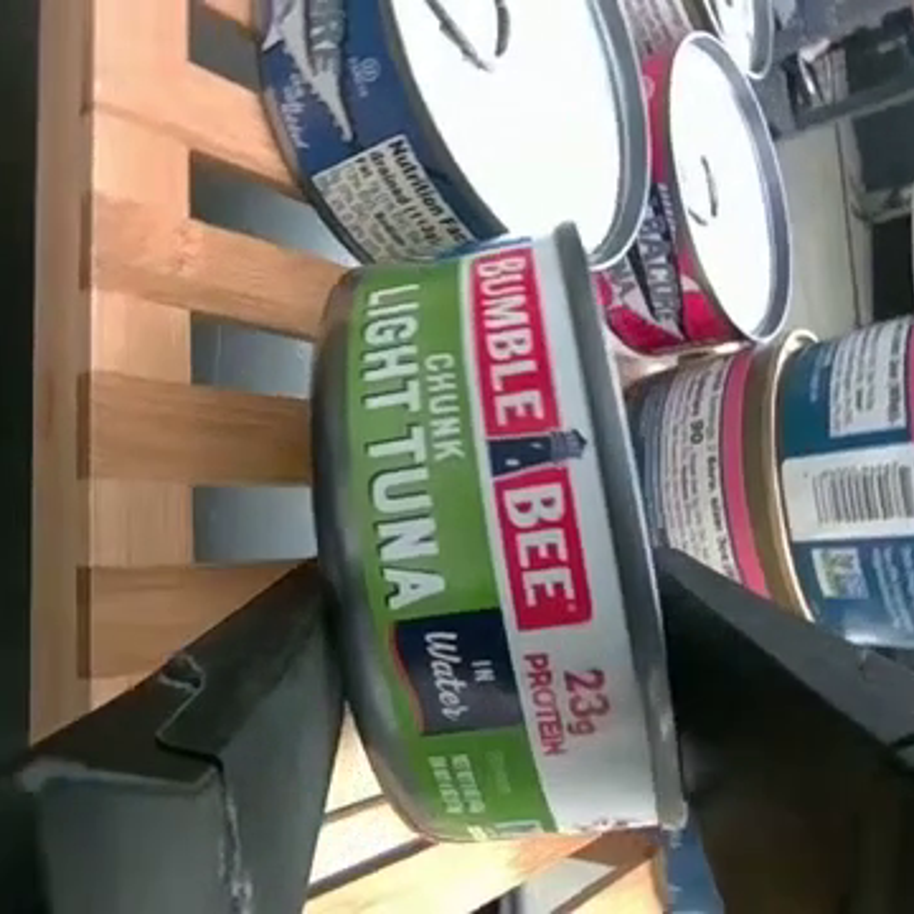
Which lies at the greater depth: the slats at 173,432 or the green-labelled tuna can at 491,534?
Answer:
slats
Looking at the green-labelled tuna can at 491,534, how wide is it? Measure in inches. Number only.
Answer:
1.3
Determine the distance from the green-labelled tuna can at 491,534 to the slats at 173,432. Measure in inches. Number only.
Answer:
2.4
